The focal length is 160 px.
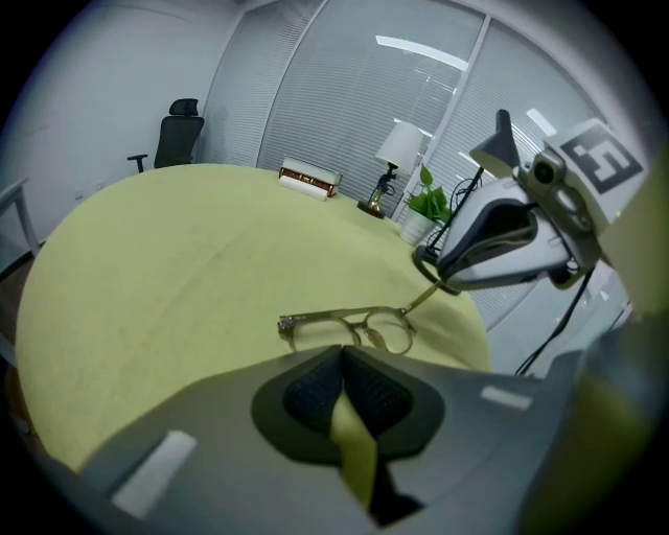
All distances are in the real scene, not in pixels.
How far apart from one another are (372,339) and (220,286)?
149 mm

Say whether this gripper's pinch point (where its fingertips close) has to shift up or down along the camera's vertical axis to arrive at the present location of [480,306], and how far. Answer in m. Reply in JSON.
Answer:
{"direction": "down", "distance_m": 0.231}

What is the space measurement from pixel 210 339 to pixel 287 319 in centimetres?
5.9

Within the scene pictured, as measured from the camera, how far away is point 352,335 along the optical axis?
0.137m

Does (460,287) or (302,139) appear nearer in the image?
(460,287)

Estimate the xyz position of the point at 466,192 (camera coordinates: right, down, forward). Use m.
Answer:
(0.351, -0.201, 0.336)

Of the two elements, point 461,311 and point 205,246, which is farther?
point 461,311

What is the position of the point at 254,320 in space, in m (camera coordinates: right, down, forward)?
(-0.065, 0.043, 0.112)

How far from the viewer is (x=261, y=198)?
1.070 ft

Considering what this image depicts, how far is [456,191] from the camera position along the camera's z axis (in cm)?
67.5

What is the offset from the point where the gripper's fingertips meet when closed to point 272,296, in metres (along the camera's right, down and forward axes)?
(-0.068, -0.026, 0.027)

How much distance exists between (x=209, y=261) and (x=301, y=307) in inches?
4.20

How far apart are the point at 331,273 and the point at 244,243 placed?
0.383 ft

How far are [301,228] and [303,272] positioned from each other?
12.1 centimetres

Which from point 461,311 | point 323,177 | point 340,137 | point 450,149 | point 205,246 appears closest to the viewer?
point 205,246

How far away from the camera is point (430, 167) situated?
2.256ft

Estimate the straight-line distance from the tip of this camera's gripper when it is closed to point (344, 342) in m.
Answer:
0.029

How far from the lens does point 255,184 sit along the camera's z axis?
15.76 inches

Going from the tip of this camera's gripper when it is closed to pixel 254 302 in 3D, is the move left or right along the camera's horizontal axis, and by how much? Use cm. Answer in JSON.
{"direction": "left", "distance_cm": 7.9}

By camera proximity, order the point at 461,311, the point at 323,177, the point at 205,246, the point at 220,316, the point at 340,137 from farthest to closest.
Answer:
the point at 340,137 > the point at 323,177 > the point at 461,311 > the point at 205,246 > the point at 220,316

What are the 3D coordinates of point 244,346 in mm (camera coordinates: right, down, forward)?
(-65, 56, 93)

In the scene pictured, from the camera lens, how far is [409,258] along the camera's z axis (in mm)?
365

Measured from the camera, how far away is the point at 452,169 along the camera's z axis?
647 millimetres

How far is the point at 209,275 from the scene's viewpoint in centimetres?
12.4

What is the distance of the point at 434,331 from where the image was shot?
183 mm

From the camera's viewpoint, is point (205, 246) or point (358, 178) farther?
point (358, 178)

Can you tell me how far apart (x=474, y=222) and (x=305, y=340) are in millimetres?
169
